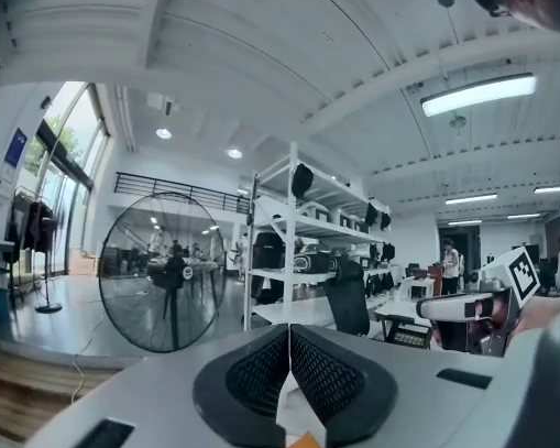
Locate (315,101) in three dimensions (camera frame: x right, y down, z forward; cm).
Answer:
(38.8, -143.1, 170.2)

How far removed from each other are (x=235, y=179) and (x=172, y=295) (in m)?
7.550

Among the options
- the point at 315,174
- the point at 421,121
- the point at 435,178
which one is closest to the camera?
the point at 315,174

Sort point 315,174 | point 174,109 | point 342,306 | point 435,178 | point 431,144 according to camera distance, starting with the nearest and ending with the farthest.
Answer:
point 342,306, point 315,174, point 431,144, point 435,178, point 174,109

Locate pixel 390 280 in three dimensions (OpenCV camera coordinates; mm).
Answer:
(1556, 773, 1984)

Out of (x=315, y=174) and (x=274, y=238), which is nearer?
(x=315, y=174)

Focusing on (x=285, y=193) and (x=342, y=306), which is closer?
(x=342, y=306)

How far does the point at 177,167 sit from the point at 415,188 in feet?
26.656

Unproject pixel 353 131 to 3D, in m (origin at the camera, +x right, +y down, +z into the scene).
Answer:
(1.015, -1.326, 2.089)

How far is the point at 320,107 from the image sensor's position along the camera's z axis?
177.4cm

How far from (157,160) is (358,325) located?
798.8cm

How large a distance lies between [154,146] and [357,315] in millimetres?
8276

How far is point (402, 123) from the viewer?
1.720 meters

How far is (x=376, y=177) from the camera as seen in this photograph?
3052 mm

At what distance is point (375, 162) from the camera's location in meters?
2.698

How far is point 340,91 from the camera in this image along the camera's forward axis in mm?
1510

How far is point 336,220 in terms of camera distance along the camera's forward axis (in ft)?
5.257

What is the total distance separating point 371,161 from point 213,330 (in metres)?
3.524

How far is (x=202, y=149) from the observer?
6119 mm

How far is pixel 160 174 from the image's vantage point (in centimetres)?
582.0

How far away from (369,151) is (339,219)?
1.671 meters

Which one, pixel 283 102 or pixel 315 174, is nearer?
pixel 315 174

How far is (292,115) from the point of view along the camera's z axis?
193.7 cm
